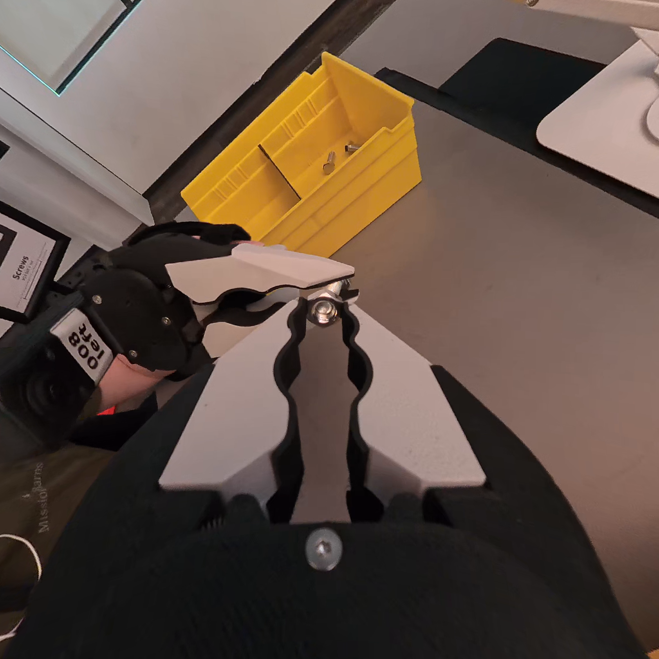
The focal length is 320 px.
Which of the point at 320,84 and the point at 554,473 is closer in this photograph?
the point at 554,473

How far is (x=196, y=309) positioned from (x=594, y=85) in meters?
0.453

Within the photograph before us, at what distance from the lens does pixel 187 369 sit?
212 mm

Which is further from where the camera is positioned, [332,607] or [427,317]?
[427,317]

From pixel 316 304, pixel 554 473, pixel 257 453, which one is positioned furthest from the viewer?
pixel 554 473

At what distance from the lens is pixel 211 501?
0.061 metres

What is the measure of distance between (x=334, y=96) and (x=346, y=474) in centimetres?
50.1

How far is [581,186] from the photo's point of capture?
303 mm

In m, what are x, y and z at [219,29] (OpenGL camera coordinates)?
(-0.741, 1.998, -2.105)

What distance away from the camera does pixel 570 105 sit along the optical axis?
0.335 meters

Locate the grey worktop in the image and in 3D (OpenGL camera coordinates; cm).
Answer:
[522, 360], at (16.7, -2.7, -27.3)

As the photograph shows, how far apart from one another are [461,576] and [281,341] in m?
0.075

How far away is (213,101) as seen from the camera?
2.350 m

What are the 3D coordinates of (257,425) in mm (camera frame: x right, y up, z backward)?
(-18, -23, -76)

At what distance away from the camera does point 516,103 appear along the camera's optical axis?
0.372 metres

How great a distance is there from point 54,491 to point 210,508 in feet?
1.177

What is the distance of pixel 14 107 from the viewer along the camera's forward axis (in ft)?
6.049

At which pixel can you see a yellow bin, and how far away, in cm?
[311,164], 51.0 cm

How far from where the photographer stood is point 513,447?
0.070 metres
